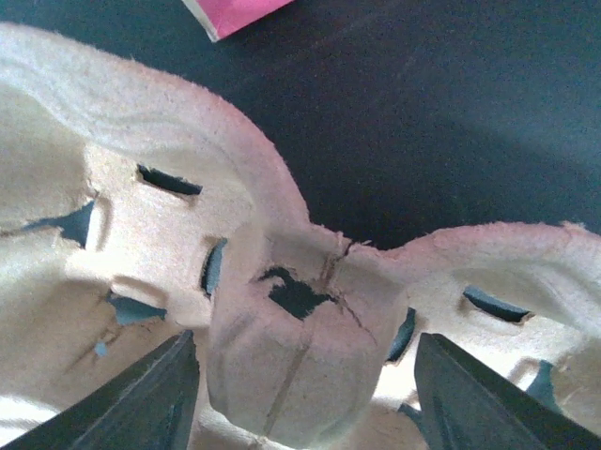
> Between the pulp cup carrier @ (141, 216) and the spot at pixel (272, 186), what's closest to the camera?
the spot at pixel (272, 186)
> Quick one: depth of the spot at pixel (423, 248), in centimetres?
6.8 centimeters
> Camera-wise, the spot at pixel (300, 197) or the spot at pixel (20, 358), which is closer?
the spot at pixel (300, 197)
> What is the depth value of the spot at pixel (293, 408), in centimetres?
8.0 centimeters
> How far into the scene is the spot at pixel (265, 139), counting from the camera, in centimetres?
7.0 centimeters
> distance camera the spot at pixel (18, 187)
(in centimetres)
10.0 centimeters
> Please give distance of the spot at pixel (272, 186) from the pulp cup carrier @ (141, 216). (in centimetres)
6.7 centimeters
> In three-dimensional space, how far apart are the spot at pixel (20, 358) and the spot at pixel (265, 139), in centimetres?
9.7 centimeters
